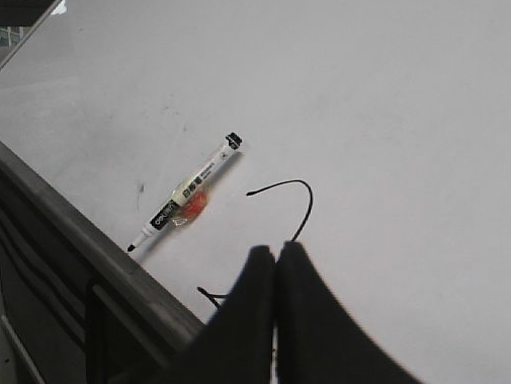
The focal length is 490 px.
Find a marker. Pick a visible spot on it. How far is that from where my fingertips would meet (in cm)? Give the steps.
Where the fingertips would meet: at (285, 280), depth ≈ 11.7 cm
Marker: at (187, 188), depth ≈ 43.1 cm
Forward = object depth − fingertip depth = 43.1 − 11.7 = 31.4 cm
Right of the fingertips ≈ -8.3 cm
Down from the fingertips ≈ 0.6 cm
Distance = √(forward² + right² + down²) = √(31.4² + (-8.3)² + 0.6²) = 32.5 cm
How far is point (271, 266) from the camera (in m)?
0.099
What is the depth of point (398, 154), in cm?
36.8
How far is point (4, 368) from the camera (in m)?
1.158
